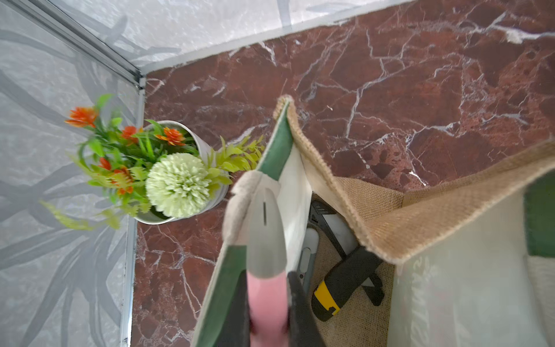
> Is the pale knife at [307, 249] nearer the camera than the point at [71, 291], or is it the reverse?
pale knife at [307, 249]
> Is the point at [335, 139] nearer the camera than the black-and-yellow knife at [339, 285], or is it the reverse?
black-and-yellow knife at [339, 285]
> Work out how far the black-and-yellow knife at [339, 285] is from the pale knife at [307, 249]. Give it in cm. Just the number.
5.8
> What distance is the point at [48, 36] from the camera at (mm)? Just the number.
342
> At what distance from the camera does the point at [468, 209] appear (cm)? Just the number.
8.2
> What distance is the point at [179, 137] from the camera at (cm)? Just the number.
25.4
